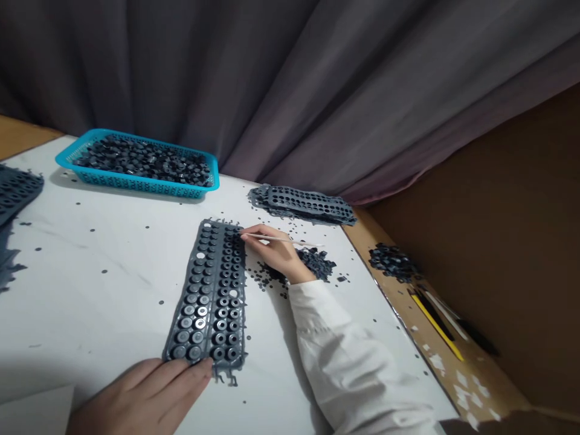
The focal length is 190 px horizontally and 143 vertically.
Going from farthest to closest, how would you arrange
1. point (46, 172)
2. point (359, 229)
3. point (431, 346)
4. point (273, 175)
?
point (359, 229) → point (273, 175) → point (431, 346) → point (46, 172)

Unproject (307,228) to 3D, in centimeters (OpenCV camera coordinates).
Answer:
(4.0, 3.8, 53.4)

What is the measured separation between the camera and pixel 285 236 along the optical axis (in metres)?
0.324

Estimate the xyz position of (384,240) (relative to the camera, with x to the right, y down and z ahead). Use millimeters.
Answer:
(270, 90, 686)

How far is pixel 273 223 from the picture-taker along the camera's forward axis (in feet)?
1.543

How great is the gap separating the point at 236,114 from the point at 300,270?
1.379ft

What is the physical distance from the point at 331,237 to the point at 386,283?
17.0 cm

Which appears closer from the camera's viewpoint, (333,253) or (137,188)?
(137,188)

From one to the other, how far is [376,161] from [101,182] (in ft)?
2.227

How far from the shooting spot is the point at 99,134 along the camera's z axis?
300 mm

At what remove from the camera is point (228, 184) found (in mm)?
502

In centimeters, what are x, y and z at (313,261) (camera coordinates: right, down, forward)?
(4.3, 12.1, 42.7)

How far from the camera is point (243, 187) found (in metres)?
0.523

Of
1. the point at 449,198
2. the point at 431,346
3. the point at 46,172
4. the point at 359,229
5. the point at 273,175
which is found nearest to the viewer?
the point at 46,172

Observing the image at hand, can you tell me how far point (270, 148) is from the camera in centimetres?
47.2

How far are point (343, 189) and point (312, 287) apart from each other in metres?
0.497

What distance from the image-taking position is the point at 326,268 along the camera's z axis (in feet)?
1.439

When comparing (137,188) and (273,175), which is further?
(273,175)

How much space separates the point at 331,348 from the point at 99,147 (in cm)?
57.7

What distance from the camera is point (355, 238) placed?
24.03 inches

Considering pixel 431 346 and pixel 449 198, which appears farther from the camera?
pixel 449 198

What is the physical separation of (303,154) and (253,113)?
0.196m

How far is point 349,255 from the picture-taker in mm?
537
